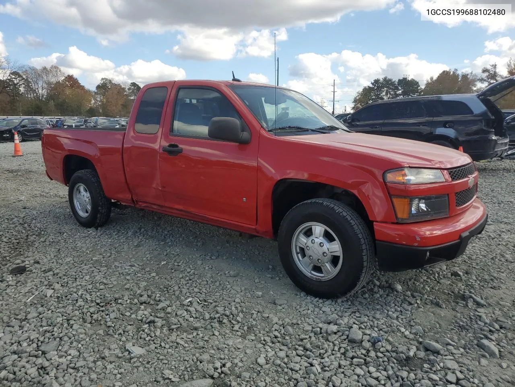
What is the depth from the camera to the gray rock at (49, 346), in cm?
255.9
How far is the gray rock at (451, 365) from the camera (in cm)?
232.2
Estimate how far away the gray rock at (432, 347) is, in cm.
249.2
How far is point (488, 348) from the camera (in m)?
2.459
